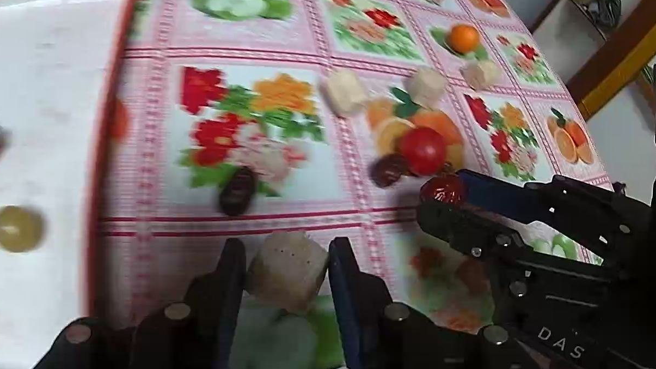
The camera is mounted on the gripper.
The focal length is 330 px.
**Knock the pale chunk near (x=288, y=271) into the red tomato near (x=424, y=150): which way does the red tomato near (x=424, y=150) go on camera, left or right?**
right

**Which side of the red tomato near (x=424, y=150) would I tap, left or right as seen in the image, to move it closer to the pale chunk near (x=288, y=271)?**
right

